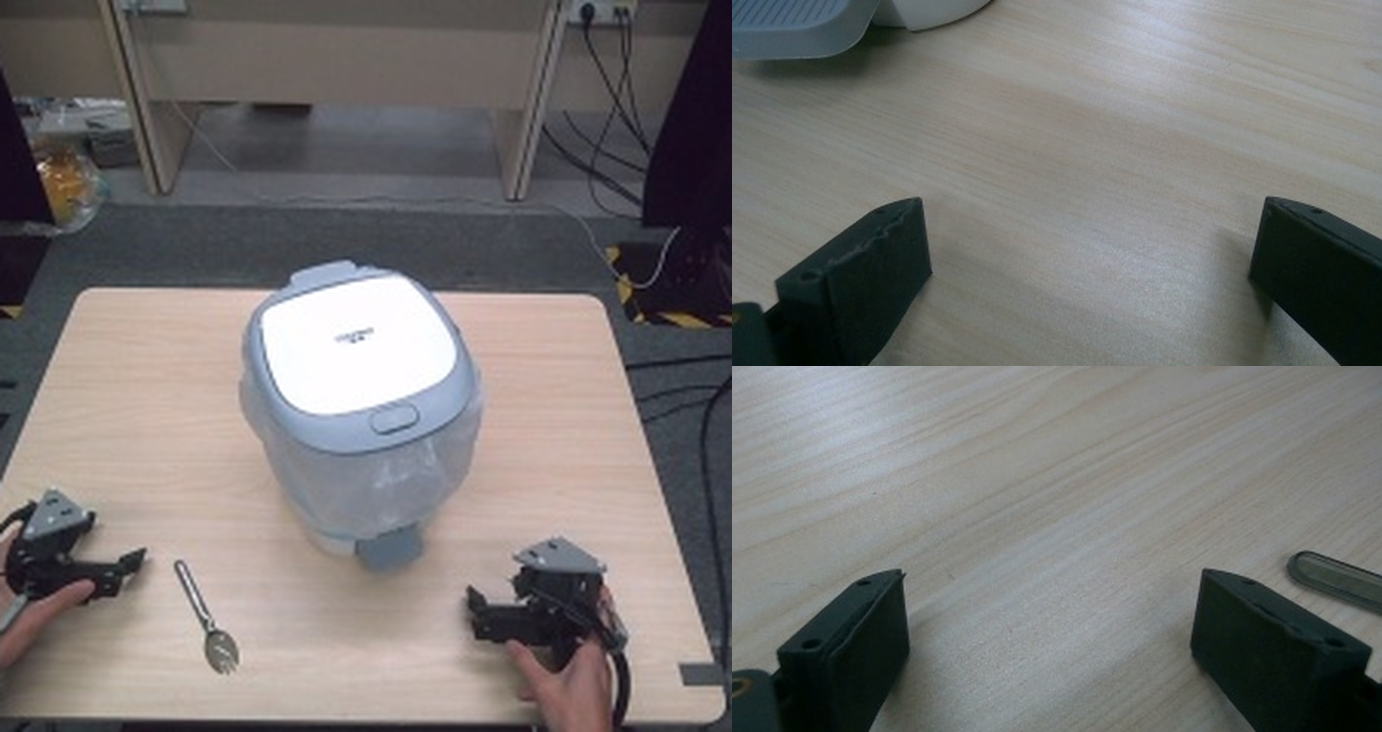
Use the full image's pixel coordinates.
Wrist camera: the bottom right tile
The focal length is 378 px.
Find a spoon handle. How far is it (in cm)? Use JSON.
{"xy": [1339, 581], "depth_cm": 11.3}
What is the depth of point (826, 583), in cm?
11.5
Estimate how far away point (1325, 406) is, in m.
0.156
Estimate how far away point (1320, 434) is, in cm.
14.8
